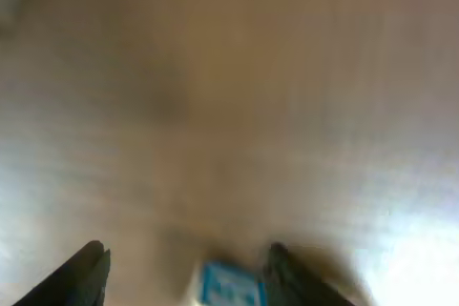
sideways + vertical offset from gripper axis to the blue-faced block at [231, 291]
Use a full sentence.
In the end effector's frame, pointing the fingers straight at the blue-faced block at [231, 291] calls for a shift of 0.020 m to the right and 0.046 m down.
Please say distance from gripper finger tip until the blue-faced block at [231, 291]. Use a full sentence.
The Euclidean distance from the gripper fingertips to the blue-faced block at [231, 291] is 0.058 m.
